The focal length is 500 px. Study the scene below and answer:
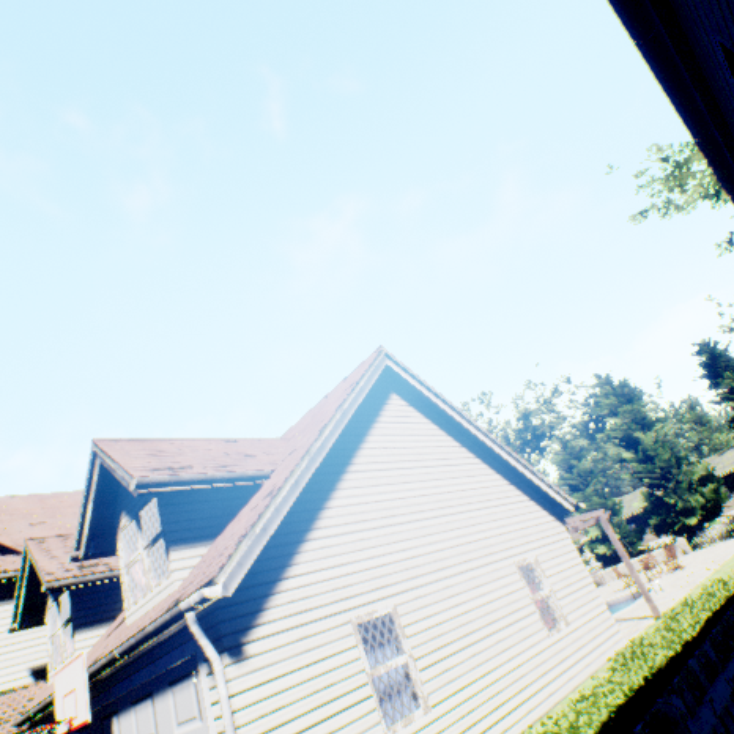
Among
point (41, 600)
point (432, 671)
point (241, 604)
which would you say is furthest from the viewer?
point (41, 600)

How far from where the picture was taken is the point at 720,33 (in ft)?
16.1

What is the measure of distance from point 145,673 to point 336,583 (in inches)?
128

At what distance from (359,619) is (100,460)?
18.0ft

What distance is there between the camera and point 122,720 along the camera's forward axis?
8362mm

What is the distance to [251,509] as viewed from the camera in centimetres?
813

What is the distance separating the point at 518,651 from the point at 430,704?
2760 mm

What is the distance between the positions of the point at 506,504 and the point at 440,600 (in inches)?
156

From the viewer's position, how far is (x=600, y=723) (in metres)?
6.54

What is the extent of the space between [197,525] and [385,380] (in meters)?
5.41

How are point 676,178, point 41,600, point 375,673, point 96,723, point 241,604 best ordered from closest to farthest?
point 241,604
point 375,673
point 96,723
point 41,600
point 676,178

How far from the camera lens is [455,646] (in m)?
8.78

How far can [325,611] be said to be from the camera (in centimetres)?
753

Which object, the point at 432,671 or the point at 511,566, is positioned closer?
the point at 432,671

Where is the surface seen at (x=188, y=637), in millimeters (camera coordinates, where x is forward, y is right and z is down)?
(7002, -2494, 3764)

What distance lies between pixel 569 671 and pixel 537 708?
154 centimetres

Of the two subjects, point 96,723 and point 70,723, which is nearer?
point 70,723

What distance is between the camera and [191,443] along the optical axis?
34.1ft

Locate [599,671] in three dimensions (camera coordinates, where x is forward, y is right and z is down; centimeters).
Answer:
(1074, 493, 648)

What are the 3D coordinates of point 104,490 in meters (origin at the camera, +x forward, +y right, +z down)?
(9.59, -5.01, 2.36)

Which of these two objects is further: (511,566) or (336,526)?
(511,566)

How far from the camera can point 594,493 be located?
1523 inches

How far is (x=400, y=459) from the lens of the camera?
10786 millimetres
